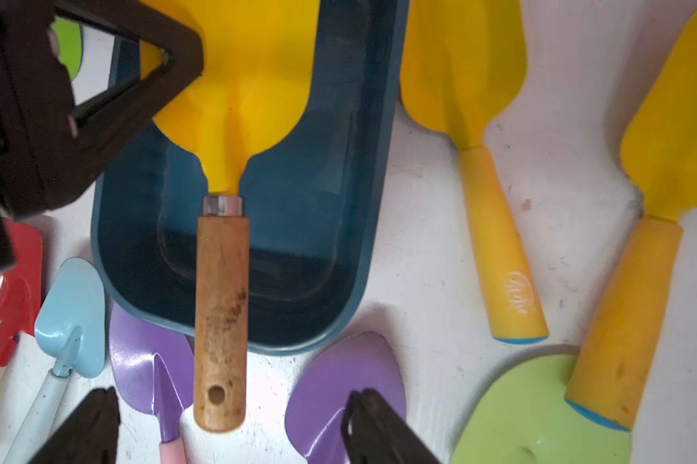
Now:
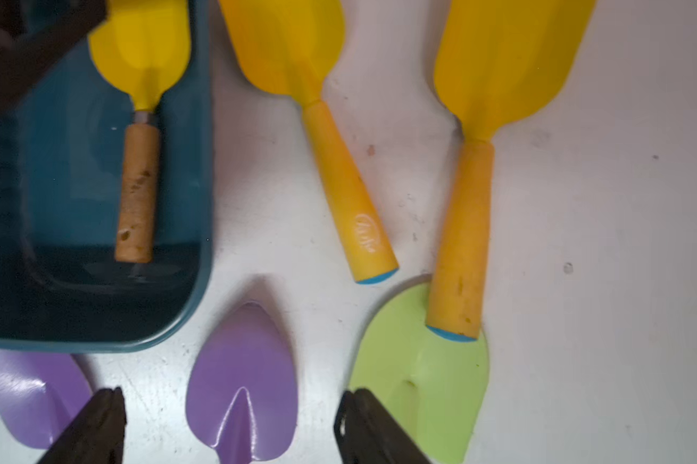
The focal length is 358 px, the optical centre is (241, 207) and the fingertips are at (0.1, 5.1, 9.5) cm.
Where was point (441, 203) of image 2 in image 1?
[601, 275]
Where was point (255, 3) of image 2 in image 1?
[428, 37]
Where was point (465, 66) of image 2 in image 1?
[662, 137]
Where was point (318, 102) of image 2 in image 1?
[480, 148]
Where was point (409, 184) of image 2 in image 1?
[565, 248]
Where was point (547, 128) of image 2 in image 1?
out of view
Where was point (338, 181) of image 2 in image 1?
[489, 231]
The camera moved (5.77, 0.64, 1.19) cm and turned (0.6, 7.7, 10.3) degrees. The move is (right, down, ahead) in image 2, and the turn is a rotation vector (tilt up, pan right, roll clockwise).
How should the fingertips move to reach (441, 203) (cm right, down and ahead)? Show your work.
Match in image 1: (601, 275)
Lens distortion: small
Corrected for the turn = (601, 275) rotated by (-0.6, -7.7, -10.3) degrees = (521, 217)
Shift in x = 521 - 441 = 80 px
Pixels from centre = 521 - 241 = 280 px
Depth = (focal length · move right - pixels from centre · move ahead) / shift = (358 · 5.77 - 280 · 1.19) / 80 = (2065.66 - 333.2) / 80 = 1732.46 / 80 = 21.7 cm
Right of the camera = (x - centre x) · depth / focal length = (441 - 241) · 21.7 / 358 = 12.1 cm
Down from the camera = (y - centre y) · depth / focal length = (203 - 207) · 21.7 / 358 = -0.2 cm
Offset = (right, down, depth) - fingertips = (12.1, -0.2, 21.7) - (0.1, 5.1, 9.5) = (12.0, -5.3, 12.2) cm
If I closed now, would that point be between the fingertips? no
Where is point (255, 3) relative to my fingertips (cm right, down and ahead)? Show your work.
Match in image 1: (428, 37)
Lens distortion: small
Corrected for the turn = (428, 37) rotated by (-0.6, -7.7, -10.3) degrees = (340, 26)
Shift in x = 340 - 255 = 85 px
Pixels from centre = 340 - 241 = 99 px
Depth = (focal length · move right - pixels from centre · move ahead) / shift = (358 · 5.77 - 99 · 1.19) / 85 = (2065.66 - 117.81) / 85 = 1947.85 / 85 = 22.9 cm
Right of the camera ≈ 0.9 cm
Down from the camera ≈ -12.2 cm
Offset = (right, down, depth) - fingertips = (0.9, -12.2, 22.9) - (0.1, 5.1, 9.5) = (0.8, -17.3, 13.4) cm
If I closed now, would that point be between the fingertips? no
